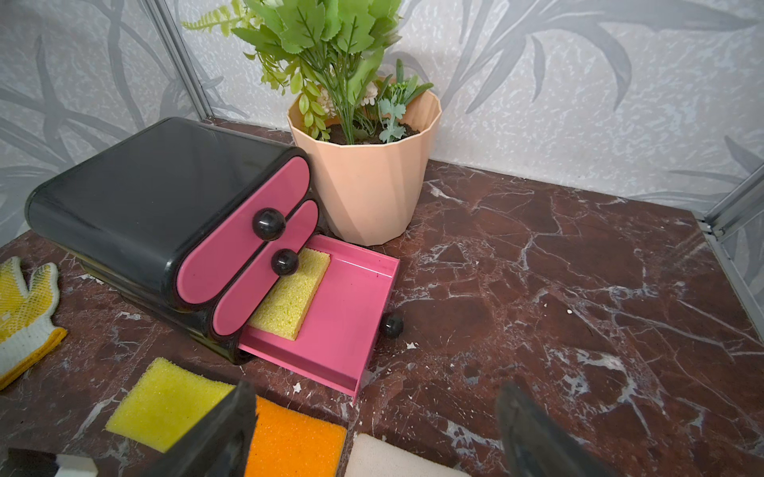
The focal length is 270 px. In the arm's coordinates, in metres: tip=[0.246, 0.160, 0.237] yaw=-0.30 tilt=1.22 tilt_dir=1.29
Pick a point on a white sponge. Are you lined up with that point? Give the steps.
White sponge: at (392, 458)
Spot straight below the gripper: (387, 466)
Gap right in the image ≈ 0.005 m
Gap up in the image ≈ 0.006 m
Image right, in the arm's axes = (cos(yaw), sin(yaw)) = (cos(-0.30), sin(-0.30)) = (0.955, -0.296)
Image up, in the arm's axes = (-sin(yaw), cos(yaw)) = (0.296, 0.955)
Move = gap right * image right + gap up * image up = 0.005 * (0.955, -0.296) + 0.006 * (0.296, 0.955) = (0.007, 0.004) m
New position = tip + move = (0.246, 0.160) + (0.007, 0.004) = (0.253, 0.164) m
Distance to move = sqrt(0.007^2 + 0.004^2) = 0.008 m
Lined up (within 0.02 m)? 0.008 < 0.02, so yes
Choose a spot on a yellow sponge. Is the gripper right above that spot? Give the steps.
Yellow sponge: at (289, 295)
Spot straight below the gripper: (387, 466)
Gap right in the image ≈ -0.124 m
Gap up in the image ≈ 0.164 m
Image right, in the arm's axes = (cos(yaw), sin(yaw)) = (cos(-0.30), sin(-0.30)) = (0.955, -0.296)
Image up, in the arm's axes = (-sin(yaw), cos(yaw)) = (0.296, 0.955)
Move = gap right * image right + gap up * image up = -0.124 * (0.955, -0.296) + 0.164 * (0.296, 0.955) = (-0.070, 0.193) m
New position = tip + move = (0.246, 0.160) + (-0.070, 0.193) = (0.176, 0.353) m
Distance to move = sqrt((-0.070)^2 + 0.193^2) = 0.205 m
Lined up (within 0.02 m)? 0.205 >= 0.02, so no
